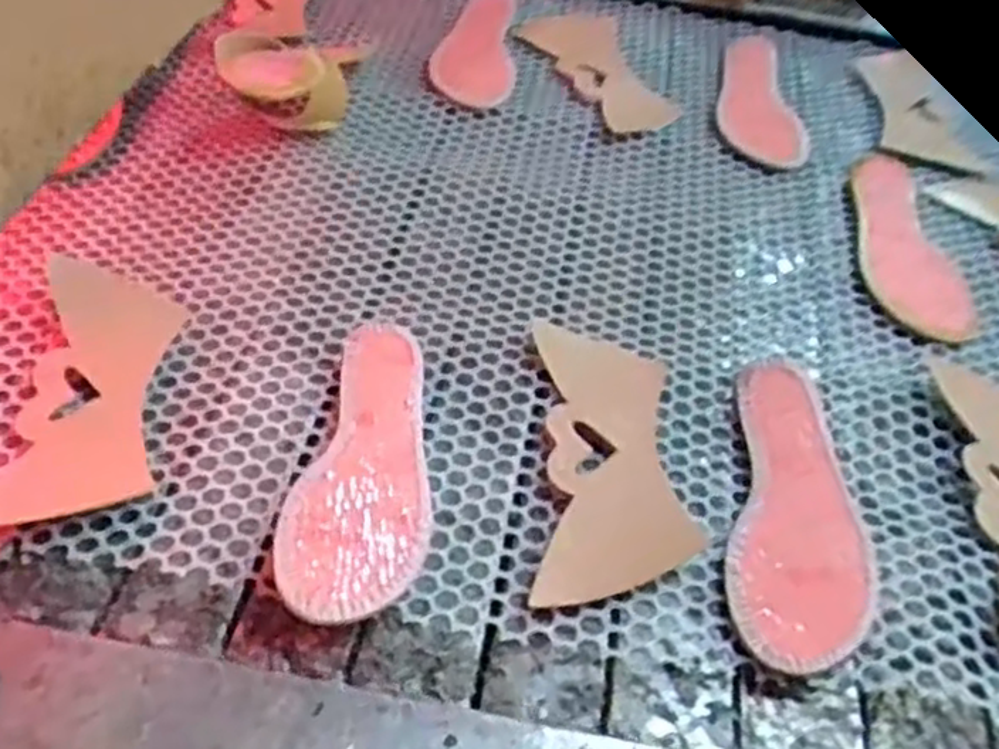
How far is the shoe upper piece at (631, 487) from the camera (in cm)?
60.8
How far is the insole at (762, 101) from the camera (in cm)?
97.0
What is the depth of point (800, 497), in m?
0.586
